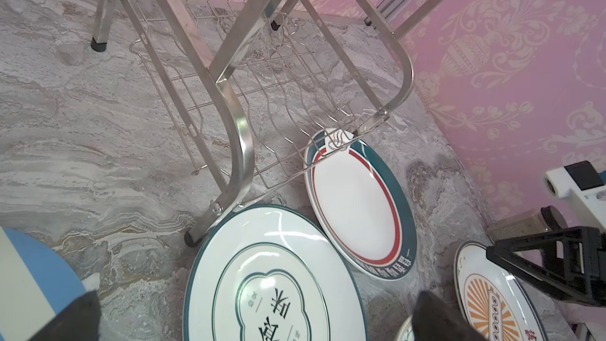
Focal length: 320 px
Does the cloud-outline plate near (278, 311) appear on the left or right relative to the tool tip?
Looks like right.

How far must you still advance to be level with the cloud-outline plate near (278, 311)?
15 cm from the fingertips.

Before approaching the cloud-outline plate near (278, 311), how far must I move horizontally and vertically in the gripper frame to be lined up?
Move the gripper 2 cm to the right and 21 cm down.

